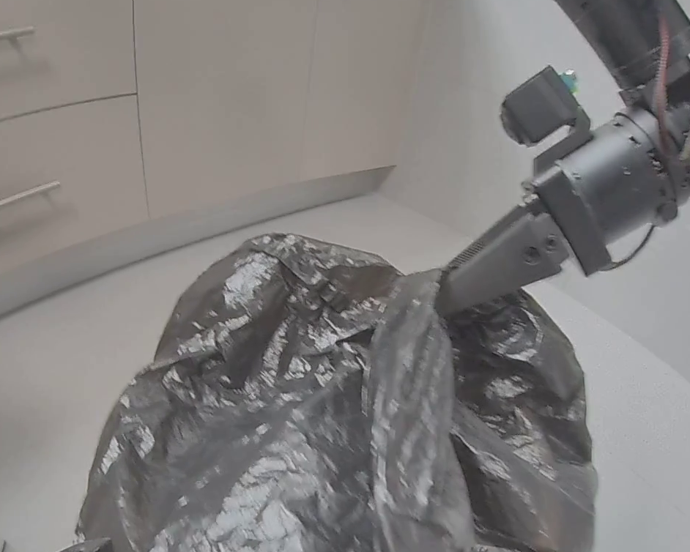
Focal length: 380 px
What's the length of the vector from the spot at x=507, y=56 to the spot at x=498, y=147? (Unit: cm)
22.8
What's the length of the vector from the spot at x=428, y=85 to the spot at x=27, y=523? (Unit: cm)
125.4
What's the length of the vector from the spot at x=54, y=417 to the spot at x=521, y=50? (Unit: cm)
119.0
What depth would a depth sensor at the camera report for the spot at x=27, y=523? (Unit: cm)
26.4
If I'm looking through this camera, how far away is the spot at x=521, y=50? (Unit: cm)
85.9
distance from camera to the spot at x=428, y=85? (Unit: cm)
104.4
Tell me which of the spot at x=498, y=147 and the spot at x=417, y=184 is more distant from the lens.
spot at x=417, y=184
